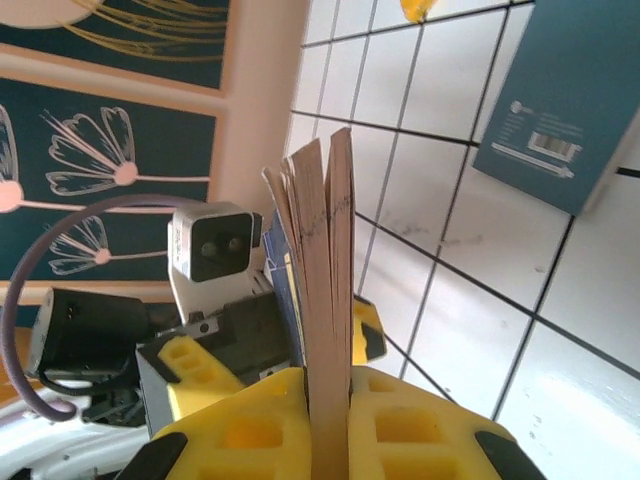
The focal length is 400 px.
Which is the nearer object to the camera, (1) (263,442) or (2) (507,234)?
(1) (263,442)

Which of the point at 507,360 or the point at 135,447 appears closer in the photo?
the point at 507,360

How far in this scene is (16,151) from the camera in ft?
1.87

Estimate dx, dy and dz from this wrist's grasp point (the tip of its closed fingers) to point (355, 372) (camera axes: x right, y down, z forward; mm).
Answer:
(6, -7, -7)

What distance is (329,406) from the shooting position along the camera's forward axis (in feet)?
0.23

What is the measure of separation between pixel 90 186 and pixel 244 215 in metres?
0.50

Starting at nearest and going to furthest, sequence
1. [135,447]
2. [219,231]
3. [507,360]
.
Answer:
[219,231] → [507,360] → [135,447]

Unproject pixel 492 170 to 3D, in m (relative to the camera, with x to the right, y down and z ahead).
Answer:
(0.123, -0.052, 0.280)

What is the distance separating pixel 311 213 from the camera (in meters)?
0.07

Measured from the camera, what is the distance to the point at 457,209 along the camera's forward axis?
324 millimetres

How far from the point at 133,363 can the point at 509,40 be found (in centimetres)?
35.8

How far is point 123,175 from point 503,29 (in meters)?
0.57

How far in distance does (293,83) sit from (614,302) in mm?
571

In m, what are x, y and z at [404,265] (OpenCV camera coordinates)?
(0.082, 0.021, 0.382)

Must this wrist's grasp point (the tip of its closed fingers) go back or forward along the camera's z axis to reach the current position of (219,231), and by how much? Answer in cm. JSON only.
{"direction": "forward", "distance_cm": 13.6}

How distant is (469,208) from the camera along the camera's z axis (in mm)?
312

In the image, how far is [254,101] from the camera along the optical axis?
2.207ft

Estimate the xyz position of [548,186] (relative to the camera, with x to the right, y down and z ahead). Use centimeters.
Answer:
(14.1, -3.6, 24.2)

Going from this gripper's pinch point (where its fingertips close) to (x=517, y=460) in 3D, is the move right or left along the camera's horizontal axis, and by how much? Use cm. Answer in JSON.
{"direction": "right", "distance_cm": 2.6}

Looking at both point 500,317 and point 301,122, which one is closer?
point 500,317

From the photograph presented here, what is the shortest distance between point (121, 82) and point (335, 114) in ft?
1.10

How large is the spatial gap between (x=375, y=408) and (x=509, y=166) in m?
0.24

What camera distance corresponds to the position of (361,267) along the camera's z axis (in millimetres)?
449

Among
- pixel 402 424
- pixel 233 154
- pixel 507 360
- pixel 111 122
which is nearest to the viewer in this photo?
pixel 402 424

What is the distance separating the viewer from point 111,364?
272 millimetres

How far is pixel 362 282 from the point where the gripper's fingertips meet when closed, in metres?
0.36

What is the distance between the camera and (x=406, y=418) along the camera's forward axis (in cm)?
7.0
